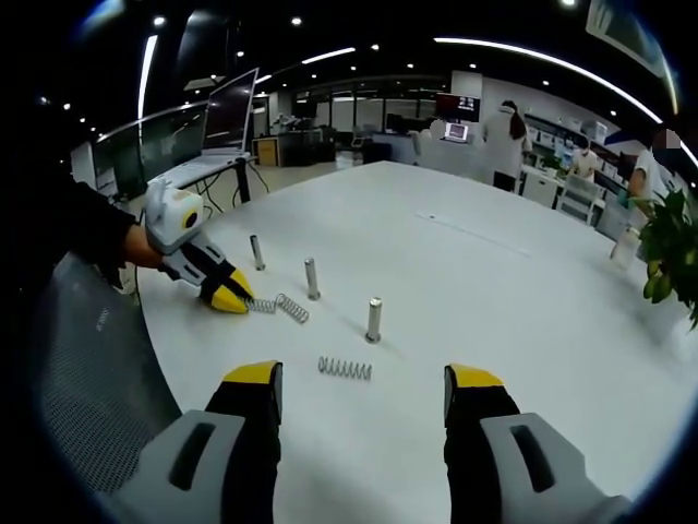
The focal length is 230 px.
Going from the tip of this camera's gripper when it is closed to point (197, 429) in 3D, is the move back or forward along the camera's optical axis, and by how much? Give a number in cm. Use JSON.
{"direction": "back", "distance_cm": 7.8}

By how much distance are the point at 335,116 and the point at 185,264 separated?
624.9 centimetres

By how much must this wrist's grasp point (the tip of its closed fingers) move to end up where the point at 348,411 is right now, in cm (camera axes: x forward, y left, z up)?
(5.6, 1.2, -6.9)

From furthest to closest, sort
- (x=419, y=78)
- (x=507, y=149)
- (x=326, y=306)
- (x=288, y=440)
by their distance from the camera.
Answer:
1. (x=419, y=78)
2. (x=507, y=149)
3. (x=326, y=306)
4. (x=288, y=440)

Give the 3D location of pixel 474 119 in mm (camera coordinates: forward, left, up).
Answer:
(2426, -1625, 2046)

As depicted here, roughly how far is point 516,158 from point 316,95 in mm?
5426

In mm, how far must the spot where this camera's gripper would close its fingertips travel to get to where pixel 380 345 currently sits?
122

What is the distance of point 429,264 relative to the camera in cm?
36.9

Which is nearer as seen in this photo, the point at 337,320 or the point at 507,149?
the point at 337,320

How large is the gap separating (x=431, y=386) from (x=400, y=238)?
0.30m

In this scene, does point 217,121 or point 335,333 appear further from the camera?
point 217,121

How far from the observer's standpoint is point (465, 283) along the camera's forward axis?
0.33m

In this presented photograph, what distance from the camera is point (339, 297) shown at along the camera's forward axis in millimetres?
306

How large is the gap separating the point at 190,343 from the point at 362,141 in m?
5.21

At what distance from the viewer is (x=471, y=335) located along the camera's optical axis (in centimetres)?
24.9

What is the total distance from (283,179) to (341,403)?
4.17 metres

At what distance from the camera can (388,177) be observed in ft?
2.77

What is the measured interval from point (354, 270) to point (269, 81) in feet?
22.28

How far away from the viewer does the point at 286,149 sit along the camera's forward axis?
174.87 inches

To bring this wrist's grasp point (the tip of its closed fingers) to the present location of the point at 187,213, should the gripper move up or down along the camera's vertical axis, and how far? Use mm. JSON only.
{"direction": "up", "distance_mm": 124}

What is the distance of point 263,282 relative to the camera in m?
0.33

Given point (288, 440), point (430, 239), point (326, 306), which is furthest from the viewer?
point (430, 239)

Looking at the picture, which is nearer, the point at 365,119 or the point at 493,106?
the point at 493,106

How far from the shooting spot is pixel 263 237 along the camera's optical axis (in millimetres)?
443

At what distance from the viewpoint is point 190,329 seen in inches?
9.57

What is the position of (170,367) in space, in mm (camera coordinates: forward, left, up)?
(191, 226, -121)

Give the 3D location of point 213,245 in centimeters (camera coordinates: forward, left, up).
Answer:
(28.2, 20.5, 3.1)
